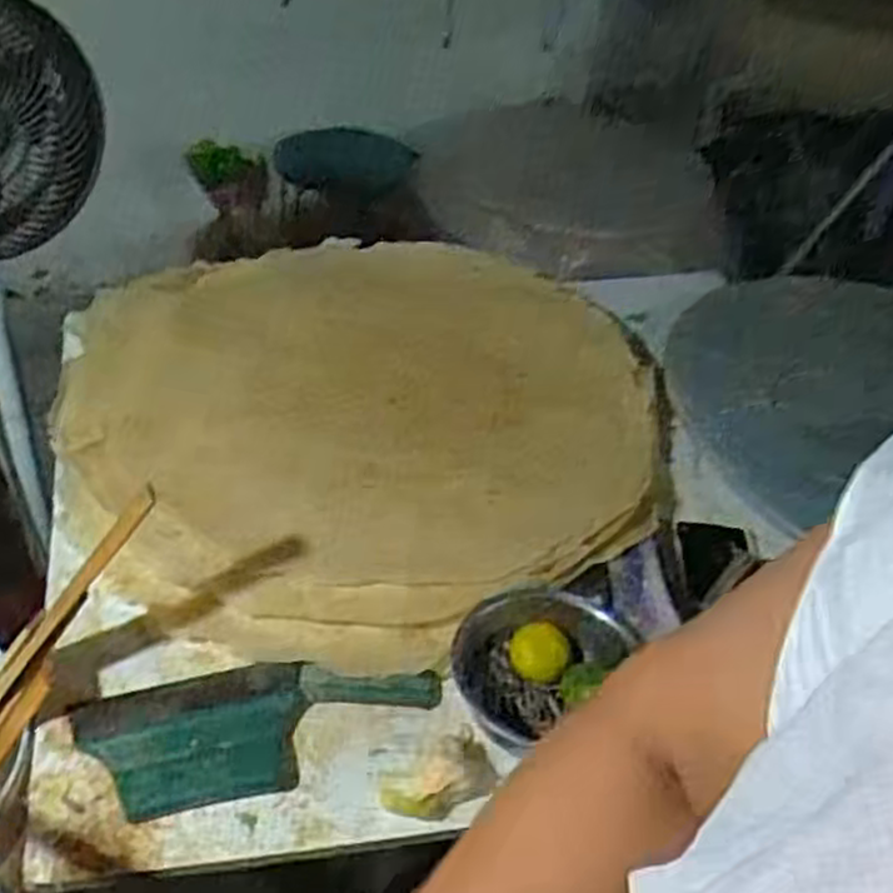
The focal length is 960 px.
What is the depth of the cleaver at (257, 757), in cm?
80.7
